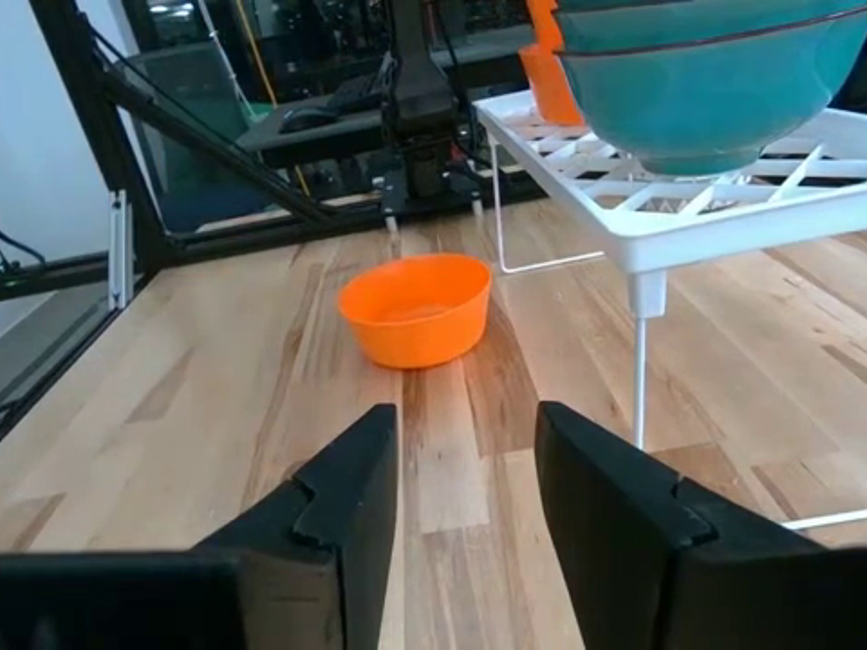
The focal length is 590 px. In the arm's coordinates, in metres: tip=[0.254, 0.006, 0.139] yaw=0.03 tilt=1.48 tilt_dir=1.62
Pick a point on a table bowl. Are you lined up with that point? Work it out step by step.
Table bowl: pixel (689, 102)
Where the gripper would land if lowered straight down: below the image
Gap right in the image ~ 0.093 m
Gap up in the image ~ 0.130 m
Image right, in the arm's axes = (cos(yaw), sin(yaw)) = (cos(0.03), sin(0.03)) = (1.000, 0.030)
Image up, in the arm's axes = (-sin(yaw), cos(yaw)) = (-0.030, 1.000)
Move = gap right * image right + gap up * image up = 0.093 * (1.000, 0.030) + 0.130 * (-0.030, 1.000) = (0.089, 0.133) m
Goal = tip + move = (0.254, 0.006) + (0.089, 0.133) = (0.343, 0.139) m
Distance to move = sqrt(0.089**2 + 0.133**2) = 0.160 m
Lined up (within 0.02 m)? 0.160 >= 0.02, so no
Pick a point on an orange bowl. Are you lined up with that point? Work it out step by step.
Orange bowl: pixel (412, 306)
Where the gripper would land if lowered straight down: below the image
Gap right in the image ~ -0.042 m
Gap up in the image ~ 0.372 m
Image right, in the arm's axes = (cos(yaw), sin(yaw)) = (cos(0.03), sin(0.03)) = (1.000, 0.030)
Image up, in the arm's axes = (-sin(yaw), cos(yaw)) = (-0.030, 1.000)
Move = gap right * image right + gap up * image up = -0.042 * (1.000, 0.030) + 0.372 * (-0.030, 1.000) = (-0.053, 0.371) m
Goal = tip + move = (0.254, 0.006) + (-0.053, 0.371) = (0.201, 0.377) m
Distance to move = sqrt((-0.053)**2 + 0.371**2) = 0.375 m
Lined up (within 0.02 m)? 0.375 >= 0.02, so no
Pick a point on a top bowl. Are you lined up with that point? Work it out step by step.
Top bowl: pixel (636, 27)
Where the gripper would land if lowered straight down: below the image
Gap right in the image ~ 0.078 m
Gap up in the image ~ 0.134 m
Image right, in the arm's axes = (cos(yaw), sin(yaw)) = (cos(0.03), sin(0.03)) = (1.000, 0.030)
Image up, in the arm's axes = (-sin(yaw), cos(yaw)) = (-0.030, 1.000)
Move = gap right * image right + gap up * image up = 0.078 * (1.000, 0.030) + 0.134 * (-0.030, 1.000) = (0.074, 0.136) m
Goal = tip + move = (0.254, 0.006) + (0.074, 0.136) = (0.328, 0.142) m
Distance to move = sqrt(0.074**2 + 0.136**2) = 0.155 m
Lined up (within 0.02 m)? 0.155 >= 0.02, so no
